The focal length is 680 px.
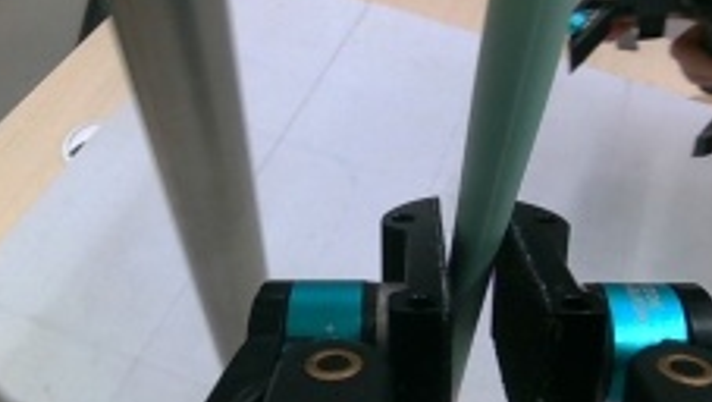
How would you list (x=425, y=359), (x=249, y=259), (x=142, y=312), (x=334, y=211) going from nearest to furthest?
1. (x=425, y=359)
2. (x=249, y=259)
3. (x=142, y=312)
4. (x=334, y=211)

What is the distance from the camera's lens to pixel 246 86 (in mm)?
571

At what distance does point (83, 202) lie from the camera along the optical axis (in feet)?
1.609

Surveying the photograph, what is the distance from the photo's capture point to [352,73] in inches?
23.06

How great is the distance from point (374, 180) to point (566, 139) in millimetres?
166

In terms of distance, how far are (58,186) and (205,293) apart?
37.3 cm

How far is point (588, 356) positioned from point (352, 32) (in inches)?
22.32

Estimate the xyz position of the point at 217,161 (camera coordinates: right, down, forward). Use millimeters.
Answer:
(-26, -7, 133)

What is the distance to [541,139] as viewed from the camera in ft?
1.803

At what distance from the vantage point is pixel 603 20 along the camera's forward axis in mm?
411

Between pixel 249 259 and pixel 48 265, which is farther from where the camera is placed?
pixel 48 265

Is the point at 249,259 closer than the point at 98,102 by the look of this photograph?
Yes

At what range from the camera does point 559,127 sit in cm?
56.1

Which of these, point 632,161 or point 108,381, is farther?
point 632,161

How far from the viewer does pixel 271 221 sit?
48.8cm

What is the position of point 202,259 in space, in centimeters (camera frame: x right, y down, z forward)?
(-3.5, 1.3, 15.7)

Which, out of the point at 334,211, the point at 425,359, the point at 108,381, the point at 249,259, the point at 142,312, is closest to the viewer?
the point at 425,359

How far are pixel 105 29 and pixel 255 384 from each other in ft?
2.028

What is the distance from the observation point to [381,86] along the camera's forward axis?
57.9cm

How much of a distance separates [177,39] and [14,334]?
1.252 ft

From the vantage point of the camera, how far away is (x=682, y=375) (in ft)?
0.220

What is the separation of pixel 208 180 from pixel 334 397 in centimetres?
8.0

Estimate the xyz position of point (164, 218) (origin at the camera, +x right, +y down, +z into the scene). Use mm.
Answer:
(-133, 12, 487)
